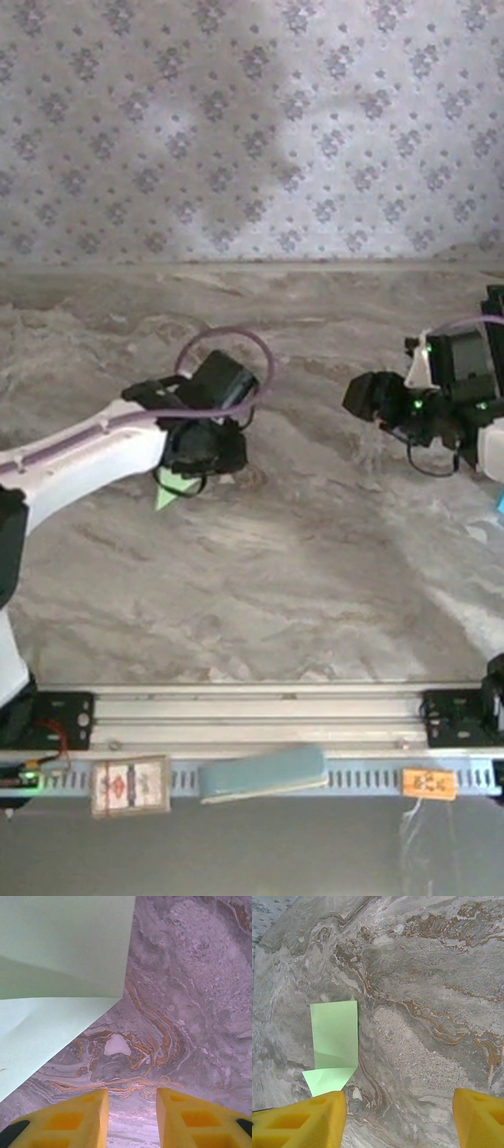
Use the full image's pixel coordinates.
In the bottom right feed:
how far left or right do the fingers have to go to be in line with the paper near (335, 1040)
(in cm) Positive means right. -9.9
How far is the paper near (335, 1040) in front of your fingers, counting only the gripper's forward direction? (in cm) 21.5
